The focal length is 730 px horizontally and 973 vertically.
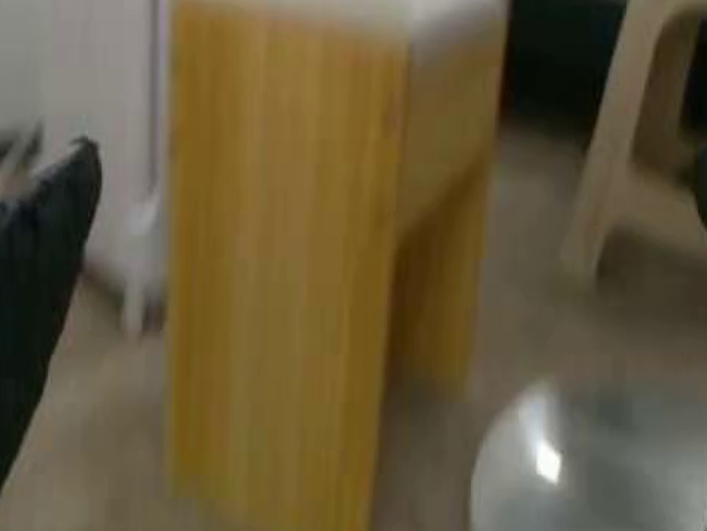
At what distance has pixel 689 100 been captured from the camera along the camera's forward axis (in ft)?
4.85

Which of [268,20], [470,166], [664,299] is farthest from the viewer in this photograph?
[664,299]

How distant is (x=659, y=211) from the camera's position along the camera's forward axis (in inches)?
47.80

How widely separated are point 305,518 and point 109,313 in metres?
0.47

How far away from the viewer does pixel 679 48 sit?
1338 millimetres

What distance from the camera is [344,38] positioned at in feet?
1.90

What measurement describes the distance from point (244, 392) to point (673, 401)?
2.003 ft

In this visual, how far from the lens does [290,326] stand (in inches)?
26.72

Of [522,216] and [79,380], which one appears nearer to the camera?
[79,380]

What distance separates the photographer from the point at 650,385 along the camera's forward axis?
3.407 feet

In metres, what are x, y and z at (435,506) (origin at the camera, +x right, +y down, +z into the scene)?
(0.090, 0.198, 0.827)

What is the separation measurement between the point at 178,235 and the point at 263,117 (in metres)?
0.15

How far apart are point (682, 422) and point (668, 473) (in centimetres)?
10.5

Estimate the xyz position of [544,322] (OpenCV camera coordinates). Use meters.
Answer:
(0.303, 0.066, 1.175)

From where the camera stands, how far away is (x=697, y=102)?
146.9cm

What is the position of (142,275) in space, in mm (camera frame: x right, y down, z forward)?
(-287, 10, 992)

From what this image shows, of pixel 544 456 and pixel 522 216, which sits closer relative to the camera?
pixel 544 456

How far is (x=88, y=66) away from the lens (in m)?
0.99

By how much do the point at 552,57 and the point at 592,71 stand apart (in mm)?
111

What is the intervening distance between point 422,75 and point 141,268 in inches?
21.09

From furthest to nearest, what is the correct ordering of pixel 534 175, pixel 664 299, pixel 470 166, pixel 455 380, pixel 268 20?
1. pixel 534 175
2. pixel 664 299
3. pixel 455 380
4. pixel 470 166
5. pixel 268 20

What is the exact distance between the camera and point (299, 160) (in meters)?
0.63

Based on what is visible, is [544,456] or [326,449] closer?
[326,449]
